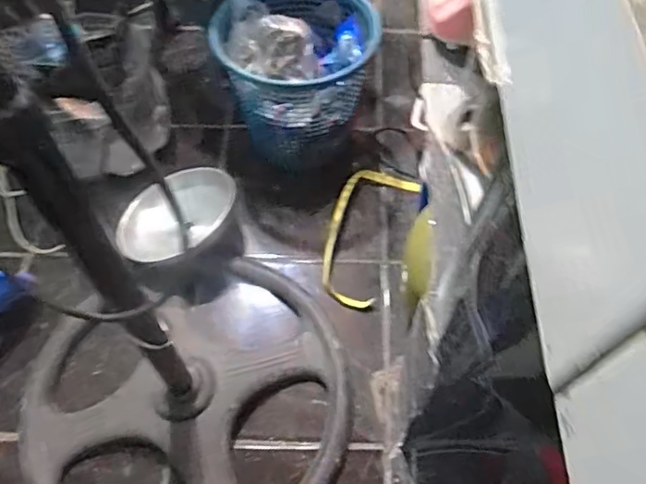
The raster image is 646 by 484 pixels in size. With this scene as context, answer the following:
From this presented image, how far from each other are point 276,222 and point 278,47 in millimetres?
296

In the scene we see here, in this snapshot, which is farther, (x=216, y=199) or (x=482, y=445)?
(x=216, y=199)

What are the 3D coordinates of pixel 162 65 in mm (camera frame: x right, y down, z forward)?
(-350, -385, 1236)

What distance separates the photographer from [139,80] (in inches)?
39.47

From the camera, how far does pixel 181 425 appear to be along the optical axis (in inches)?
31.56

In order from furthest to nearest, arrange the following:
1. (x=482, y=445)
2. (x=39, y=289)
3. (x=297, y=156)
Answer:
(x=297, y=156) > (x=39, y=289) > (x=482, y=445)

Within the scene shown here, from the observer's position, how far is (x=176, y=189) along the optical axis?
1026 mm

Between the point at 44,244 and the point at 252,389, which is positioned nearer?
the point at 252,389

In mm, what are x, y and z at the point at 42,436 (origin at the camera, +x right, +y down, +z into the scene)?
(-399, 276, 807)

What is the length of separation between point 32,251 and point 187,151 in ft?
1.111

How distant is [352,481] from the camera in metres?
0.786

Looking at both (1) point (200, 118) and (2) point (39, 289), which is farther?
(1) point (200, 118)

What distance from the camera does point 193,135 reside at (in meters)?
1.149

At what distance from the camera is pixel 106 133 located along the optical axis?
96.5 centimetres

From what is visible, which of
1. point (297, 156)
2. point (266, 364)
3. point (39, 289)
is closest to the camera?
point (266, 364)

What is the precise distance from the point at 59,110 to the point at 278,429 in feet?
1.959

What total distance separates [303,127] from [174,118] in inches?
13.45

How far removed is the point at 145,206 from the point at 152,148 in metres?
0.111

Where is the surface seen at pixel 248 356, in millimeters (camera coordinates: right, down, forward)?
(-112, 172, 849)

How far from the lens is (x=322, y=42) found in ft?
3.394

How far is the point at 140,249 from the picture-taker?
3.082 feet

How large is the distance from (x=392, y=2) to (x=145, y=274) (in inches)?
35.04

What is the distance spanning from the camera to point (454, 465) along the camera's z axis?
2.546 ft
